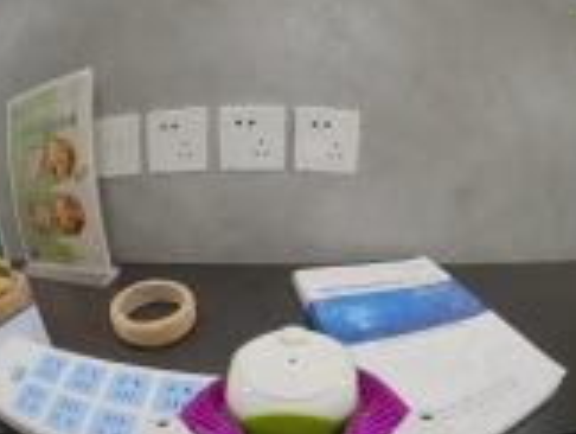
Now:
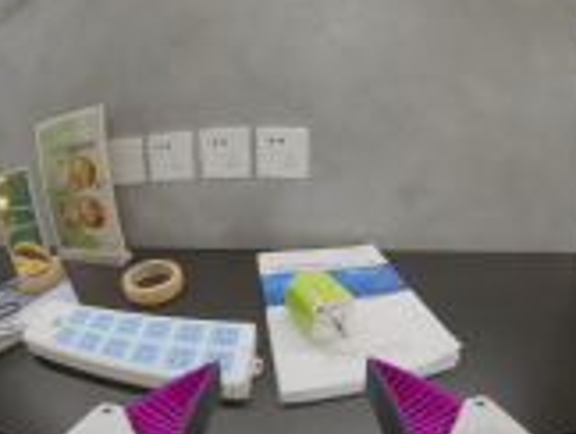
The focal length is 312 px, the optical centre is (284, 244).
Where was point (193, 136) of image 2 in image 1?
[210, 115]
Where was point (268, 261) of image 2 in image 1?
[312, 281]
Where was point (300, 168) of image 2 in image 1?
[348, 161]
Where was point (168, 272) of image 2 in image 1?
[176, 297]
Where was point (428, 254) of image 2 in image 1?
[480, 267]
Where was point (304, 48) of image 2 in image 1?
[354, 17]
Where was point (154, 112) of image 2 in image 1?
[158, 82]
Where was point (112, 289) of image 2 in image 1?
[96, 322]
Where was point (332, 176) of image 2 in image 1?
[384, 173]
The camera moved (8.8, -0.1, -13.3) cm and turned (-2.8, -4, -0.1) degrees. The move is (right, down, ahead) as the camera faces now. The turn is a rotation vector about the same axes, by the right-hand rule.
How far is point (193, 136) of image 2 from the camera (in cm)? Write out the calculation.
In image 1: (210, 115)
Lens distortion: too large to triangulate
Depth ≈ 51.4 cm
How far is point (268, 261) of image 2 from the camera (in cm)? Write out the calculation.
In image 1: (312, 281)
Lens distortion: small
Without the rotation = (312, 281) rotated by (2.8, 4, 0.1) degrees = (334, 266)
Disparity in x = 334 - 268 = 66 px
Pixels from centre = 334 - 284 = 50 px
Depth = (focal length · move right - pixels from centre · move ahead) / disparity = (312 · 8.8 - 50 · (-13.3)) / 66 = (2745.6 - (-665)) / 66 = 3410.6 / 66 = 51.7 cm
